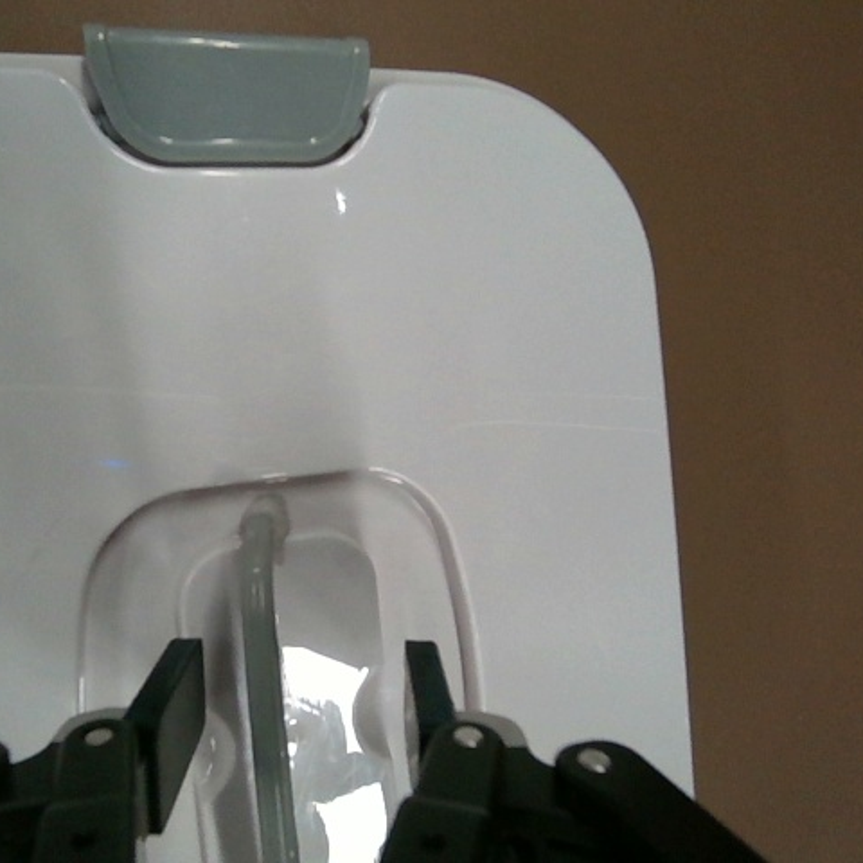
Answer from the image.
**Question:** sideways offset the grey clip at (x=186, y=97) vs gripper
Report lengths in cm.
**Answer:** left by 2.5

**Question:** For alignment with the grey clip at (x=186, y=97), how much vertical motion in the tool frame does the gripper need, in cm?
**Answer:** up by 13.8

**Question:** From this vantage point, how far off is the grey clip at (x=186, y=97), in cm? Number only.
**Answer:** 15.3

